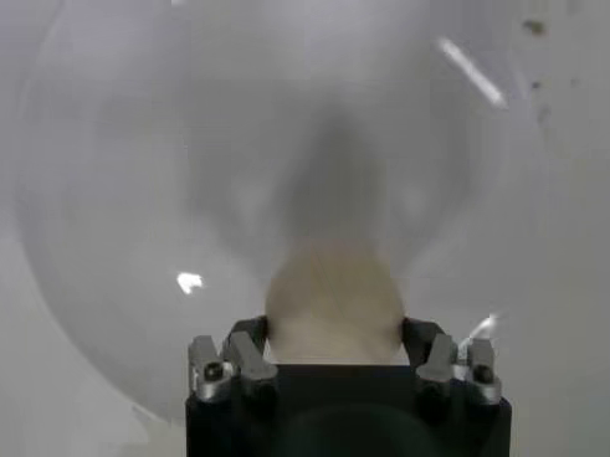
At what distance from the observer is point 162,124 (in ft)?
0.823

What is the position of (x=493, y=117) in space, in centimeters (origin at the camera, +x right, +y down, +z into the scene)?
(12.5, -7.3, 26.5)

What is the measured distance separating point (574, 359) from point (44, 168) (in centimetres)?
38.5

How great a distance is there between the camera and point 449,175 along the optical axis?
0.898ft

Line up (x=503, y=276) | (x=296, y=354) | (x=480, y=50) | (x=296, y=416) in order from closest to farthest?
1. (x=296, y=416)
2. (x=296, y=354)
3. (x=480, y=50)
4. (x=503, y=276)

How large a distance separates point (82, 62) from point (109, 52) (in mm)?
16

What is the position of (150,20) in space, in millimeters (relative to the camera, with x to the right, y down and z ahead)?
(-89, -121, 238)

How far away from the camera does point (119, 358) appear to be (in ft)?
0.843

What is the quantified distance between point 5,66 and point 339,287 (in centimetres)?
23.6

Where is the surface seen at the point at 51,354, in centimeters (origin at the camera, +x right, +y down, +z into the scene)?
(-16.2, 8.0, 26.1)

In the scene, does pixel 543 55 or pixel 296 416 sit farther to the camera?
pixel 543 55

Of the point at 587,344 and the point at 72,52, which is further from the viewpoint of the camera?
the point at 587,344

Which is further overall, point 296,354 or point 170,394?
point 170,394

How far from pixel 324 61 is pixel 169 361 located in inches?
8.49

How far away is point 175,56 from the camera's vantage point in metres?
0.246

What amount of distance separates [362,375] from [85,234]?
0.188 metres

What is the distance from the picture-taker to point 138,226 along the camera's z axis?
255mm

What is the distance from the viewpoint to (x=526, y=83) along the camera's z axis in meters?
0.276

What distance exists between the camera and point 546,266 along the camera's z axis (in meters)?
0.290

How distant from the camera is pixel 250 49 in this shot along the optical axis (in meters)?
0.251

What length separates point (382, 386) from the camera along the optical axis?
0.152 meters

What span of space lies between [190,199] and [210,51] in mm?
91

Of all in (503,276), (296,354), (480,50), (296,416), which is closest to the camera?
(296,416)
